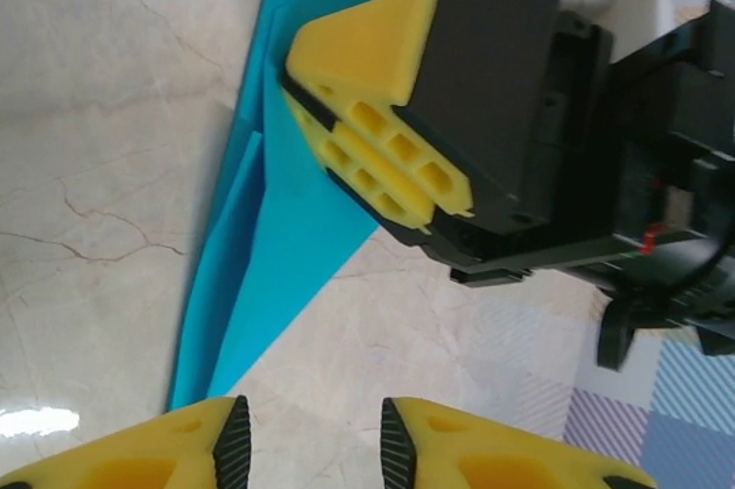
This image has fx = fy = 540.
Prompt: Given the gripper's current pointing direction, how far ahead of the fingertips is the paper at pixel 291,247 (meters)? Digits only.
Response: 0.087

